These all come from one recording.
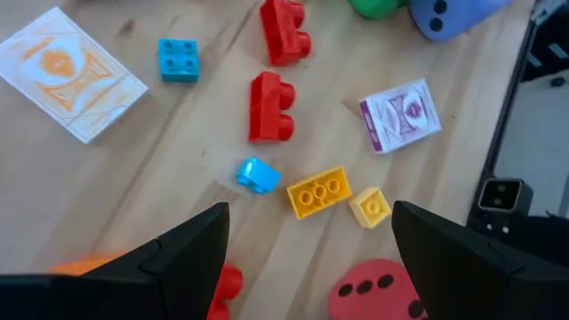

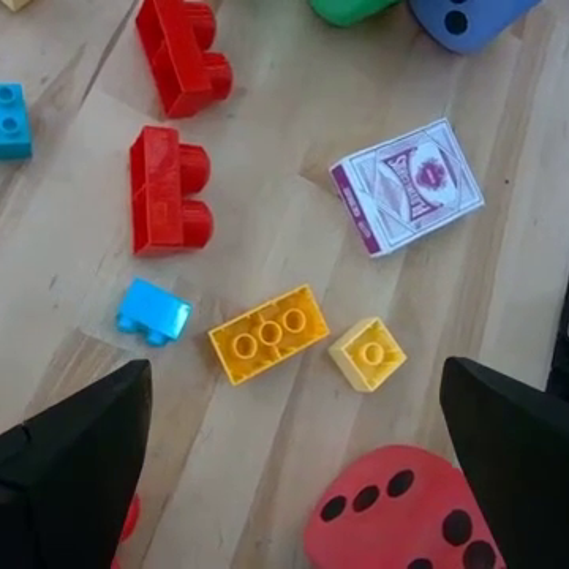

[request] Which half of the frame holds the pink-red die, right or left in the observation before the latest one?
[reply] Right.
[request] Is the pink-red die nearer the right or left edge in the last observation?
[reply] Right.
